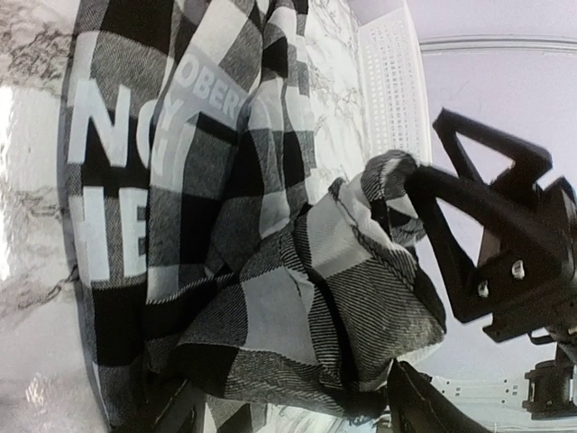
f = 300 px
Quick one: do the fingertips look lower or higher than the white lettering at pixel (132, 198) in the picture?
In the picture, the fingertips appear lower than the white lettering at pixel (132, 198).
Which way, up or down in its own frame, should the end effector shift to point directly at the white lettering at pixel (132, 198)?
Move up.
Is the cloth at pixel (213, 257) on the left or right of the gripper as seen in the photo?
It's left for the cloth at pixel (213, 257).
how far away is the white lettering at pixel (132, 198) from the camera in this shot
Depth: 115 mm.
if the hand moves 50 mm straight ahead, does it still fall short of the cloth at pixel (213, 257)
yes
